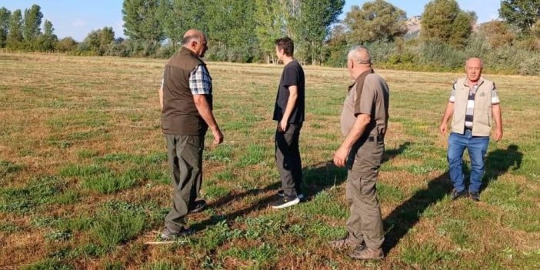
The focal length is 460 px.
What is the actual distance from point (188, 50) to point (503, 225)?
14.3 feet

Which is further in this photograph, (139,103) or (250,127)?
(139,103)

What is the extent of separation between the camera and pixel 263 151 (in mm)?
9531

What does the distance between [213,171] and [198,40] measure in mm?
3556

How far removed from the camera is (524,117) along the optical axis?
16.5 meters

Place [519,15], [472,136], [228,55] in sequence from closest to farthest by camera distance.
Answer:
[472,136], [519,15], [228,55]

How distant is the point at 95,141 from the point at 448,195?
289 inches

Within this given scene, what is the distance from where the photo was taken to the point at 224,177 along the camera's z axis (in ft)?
24.5

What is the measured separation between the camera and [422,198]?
6785 millimetres

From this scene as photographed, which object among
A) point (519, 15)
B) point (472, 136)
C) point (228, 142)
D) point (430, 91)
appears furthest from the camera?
point (519, 15)

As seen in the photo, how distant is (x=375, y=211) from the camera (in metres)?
4.54

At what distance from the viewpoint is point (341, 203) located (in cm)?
627

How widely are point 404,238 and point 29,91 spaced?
17968 millimetres

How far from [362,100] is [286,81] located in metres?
1.89

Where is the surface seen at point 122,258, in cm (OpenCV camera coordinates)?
(-142, 119, 442)

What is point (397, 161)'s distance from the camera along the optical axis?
357 inches

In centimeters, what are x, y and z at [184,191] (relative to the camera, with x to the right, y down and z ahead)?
(-91, 61, 488)

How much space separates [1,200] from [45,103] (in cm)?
1090

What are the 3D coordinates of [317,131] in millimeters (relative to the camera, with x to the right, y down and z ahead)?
(1281, -83, 12406)

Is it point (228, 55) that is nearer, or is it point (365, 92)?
point (365, 92)

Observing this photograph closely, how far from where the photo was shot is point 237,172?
7859mm

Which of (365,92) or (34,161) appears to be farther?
(34,161)

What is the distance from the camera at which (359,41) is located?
77.0 m
